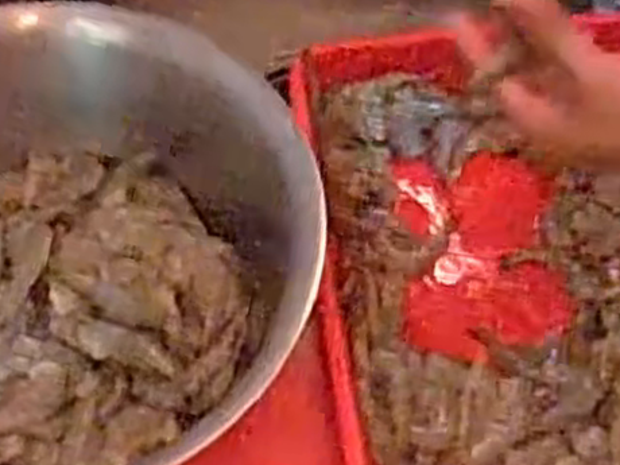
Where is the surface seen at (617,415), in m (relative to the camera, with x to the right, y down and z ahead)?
(0.183, 0.109, 0.612)

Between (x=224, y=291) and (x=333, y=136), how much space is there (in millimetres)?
147

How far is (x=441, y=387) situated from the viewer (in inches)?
25.14

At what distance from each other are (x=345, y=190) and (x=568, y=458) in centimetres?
22.1

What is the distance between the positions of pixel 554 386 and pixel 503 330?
4.8 centimetres

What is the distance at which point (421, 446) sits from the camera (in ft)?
2.030

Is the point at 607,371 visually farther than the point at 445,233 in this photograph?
No

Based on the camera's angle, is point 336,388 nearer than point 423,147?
Yes

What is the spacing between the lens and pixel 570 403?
622 millimetres

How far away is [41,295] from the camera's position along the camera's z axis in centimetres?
62.0

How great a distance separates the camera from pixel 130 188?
0.676 metres

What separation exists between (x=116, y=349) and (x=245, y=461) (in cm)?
10.2

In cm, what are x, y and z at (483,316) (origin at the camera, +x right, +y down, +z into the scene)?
(11.0, 5.4, 66.0)

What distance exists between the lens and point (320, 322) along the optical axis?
0.626m

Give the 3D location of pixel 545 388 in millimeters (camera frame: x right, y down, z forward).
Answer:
(143, 96, 629)

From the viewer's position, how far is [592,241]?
688 mm

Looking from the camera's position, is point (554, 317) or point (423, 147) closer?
point (554, 317)

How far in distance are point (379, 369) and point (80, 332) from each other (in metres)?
0.183

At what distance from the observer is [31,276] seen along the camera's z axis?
0.630m

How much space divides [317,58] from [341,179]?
8.6cm

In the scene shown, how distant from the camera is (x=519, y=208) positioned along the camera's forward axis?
70.5 centimetres
